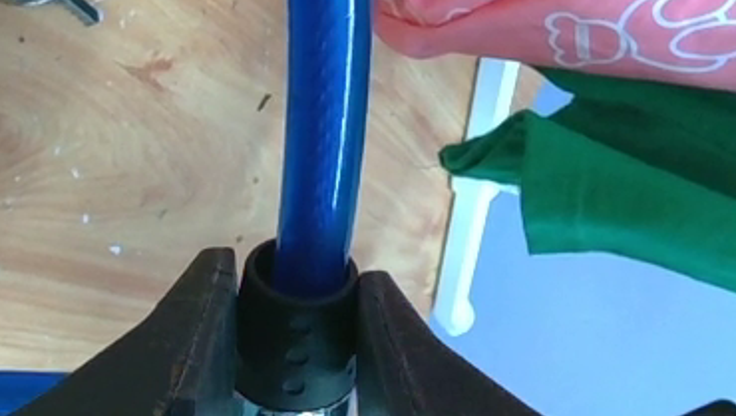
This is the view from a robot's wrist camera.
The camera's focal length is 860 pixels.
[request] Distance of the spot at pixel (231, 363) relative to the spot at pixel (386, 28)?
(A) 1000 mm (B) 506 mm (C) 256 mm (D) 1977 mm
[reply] C
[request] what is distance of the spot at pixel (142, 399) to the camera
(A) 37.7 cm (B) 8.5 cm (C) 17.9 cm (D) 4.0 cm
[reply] B
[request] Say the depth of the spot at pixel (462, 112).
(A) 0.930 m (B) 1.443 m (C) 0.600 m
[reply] C
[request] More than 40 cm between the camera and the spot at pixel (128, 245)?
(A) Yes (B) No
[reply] B
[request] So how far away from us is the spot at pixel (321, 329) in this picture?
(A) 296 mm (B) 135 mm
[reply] B
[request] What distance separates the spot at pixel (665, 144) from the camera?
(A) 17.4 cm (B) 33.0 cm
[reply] B
